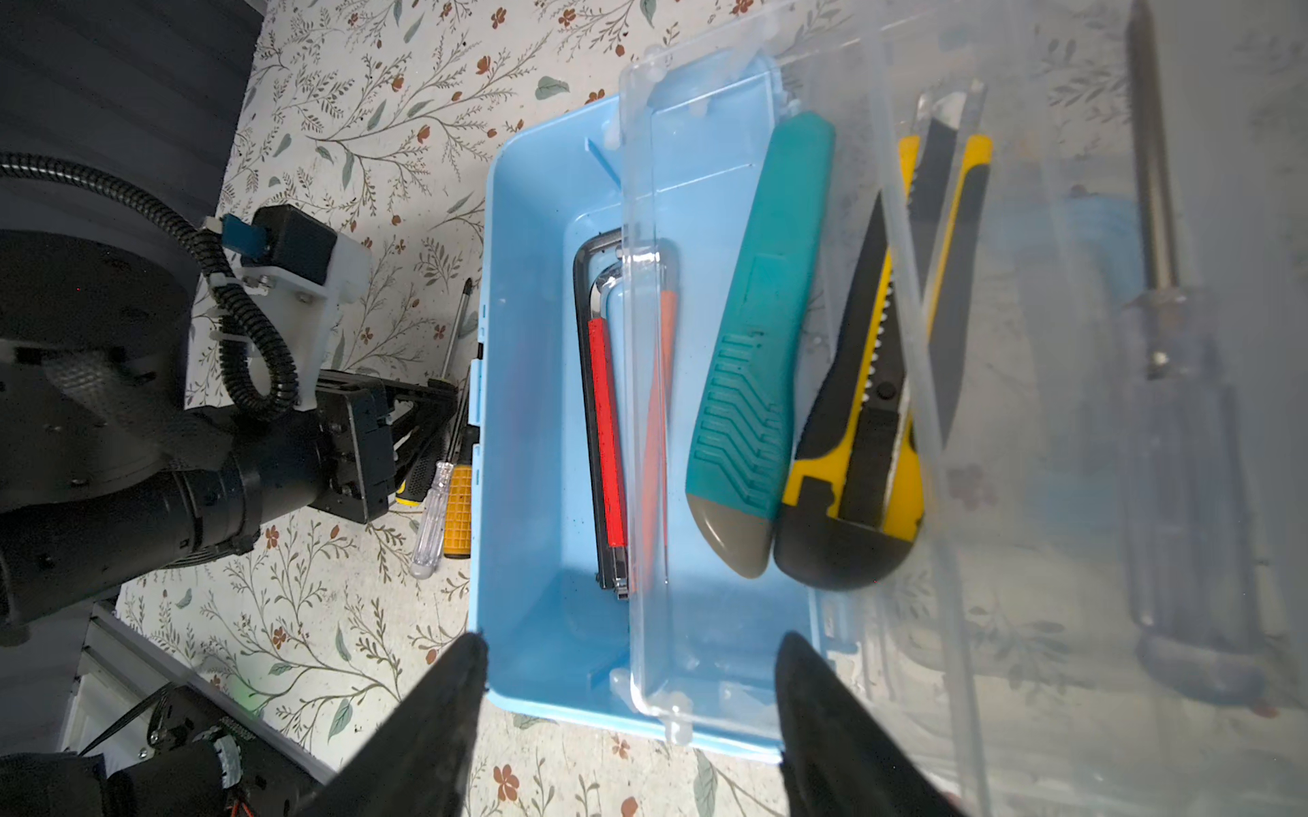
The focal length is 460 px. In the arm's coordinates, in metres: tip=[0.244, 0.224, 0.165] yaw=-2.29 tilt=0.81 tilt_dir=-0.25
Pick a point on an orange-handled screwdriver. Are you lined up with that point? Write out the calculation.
Orange-handled screwdriver: pixel (458, 509)
Spot straight below the gripper: (755, 572)
Offset right in the image: about -0.179 m
Offset up in the image: about 0.031 m
Image right, in the arm's axes = (cos(yaw), sin(yaw)) = (cos(-2.29), sin(-2.29)) = (-0.659, -0.752)
Image up, in the arm's axes = (-sin(yaw), cos(yaw)) = (0.752, -0.659)
Move = offset right * image right + offset up * image up = -0.179 * (-0.659, -0.752) + 0.031 * (0.752, -0.659) = (0.141, 0.114) m
Goal = tip + move = (0.244, 0.224) + (0.141, 0.114) = (0.385, 0.338) m
Distance to move = sqrt(0.141^2 + 0.114^2) = 0.181 m
Lined up (within 0.02 m)? 0.181 >= 0.02, so no
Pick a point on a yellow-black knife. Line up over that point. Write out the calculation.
Yellow-black knife: pixel (877, 395)
Spot straight below the gripper: (755, 572)
Offset right in the image: about 0.056 m
Offset up in the image: about 0.060 m
Image right, in the arm's axes = (cos(yaw), sin(yaw)) = (cos(-2.29), sin(-2.29)) = (-0.659, -0.752)
Image up, in the arm's axes = (-sin(yaw), cos(yaw)) = (0.752, -0.659)
Move = offset right * image right + offset up * image up = 0.056 * (-0.659, -0.752) + 0.060 * (0.752, -0.659) = (0.008, -0.082) m
Goal = tip + move = (0.244, 0.224) + (0.008, -0.082) = (0.252, 0.142) m
Distance to move = sqrt(0.008^2 + (-0.082)^2) = 0.082 m
Lined up already (within 0.02 m)? 0.082 >= 0.02, so no
